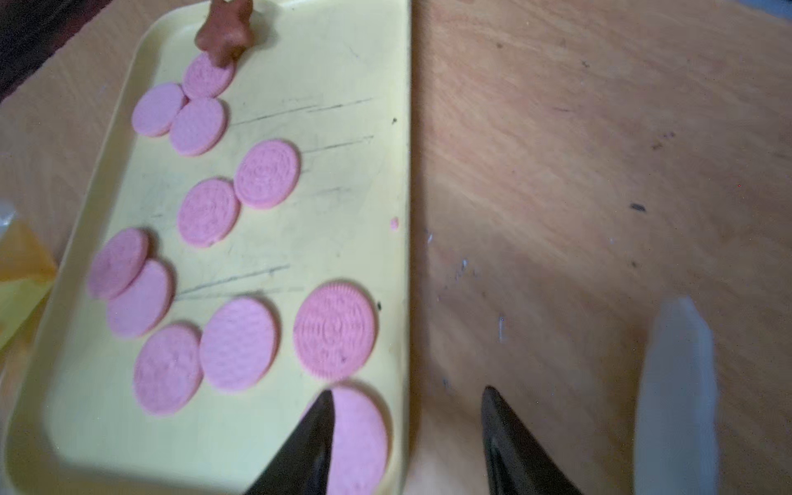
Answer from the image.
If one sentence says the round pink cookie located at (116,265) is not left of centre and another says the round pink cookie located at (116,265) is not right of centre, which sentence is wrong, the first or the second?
The first
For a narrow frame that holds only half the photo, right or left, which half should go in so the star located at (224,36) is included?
Left
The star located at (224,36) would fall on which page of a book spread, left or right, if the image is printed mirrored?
Right
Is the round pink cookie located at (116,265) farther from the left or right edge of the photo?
Right
